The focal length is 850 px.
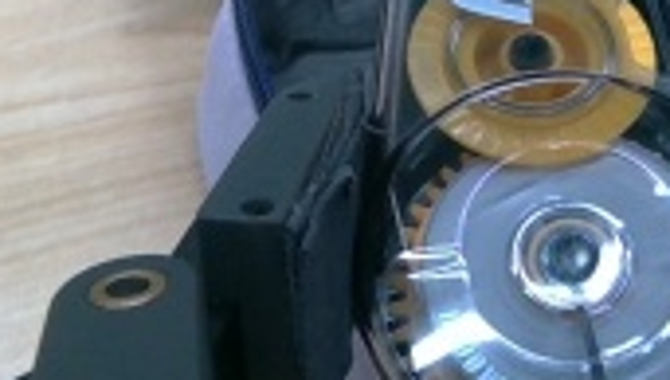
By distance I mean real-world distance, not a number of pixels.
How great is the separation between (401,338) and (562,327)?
1.7 cm

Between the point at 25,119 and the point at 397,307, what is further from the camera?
the point at 25,119

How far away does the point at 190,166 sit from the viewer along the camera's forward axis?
0.181 m

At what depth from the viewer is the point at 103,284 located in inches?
2.96

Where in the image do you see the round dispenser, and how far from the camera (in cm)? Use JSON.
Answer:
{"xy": [566, 260], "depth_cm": 8.8}

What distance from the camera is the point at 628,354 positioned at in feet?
0.277

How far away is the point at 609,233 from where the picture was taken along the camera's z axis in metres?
0.087

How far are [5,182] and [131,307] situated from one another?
4.62 inches

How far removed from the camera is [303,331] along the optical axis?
78mm

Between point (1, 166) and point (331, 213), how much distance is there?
0.116m

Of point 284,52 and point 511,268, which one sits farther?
point 284,52

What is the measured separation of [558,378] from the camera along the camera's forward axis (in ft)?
0.280

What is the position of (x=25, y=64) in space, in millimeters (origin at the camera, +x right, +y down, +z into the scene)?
(-64, -27, 192)

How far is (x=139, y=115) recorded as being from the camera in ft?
0.612

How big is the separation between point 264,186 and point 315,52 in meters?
0.106

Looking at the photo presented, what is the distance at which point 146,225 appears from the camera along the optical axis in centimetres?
17.5

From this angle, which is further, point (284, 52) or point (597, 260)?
point (284, 52)

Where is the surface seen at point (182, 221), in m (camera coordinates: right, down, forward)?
(-0.029, 0.006, 0.175)
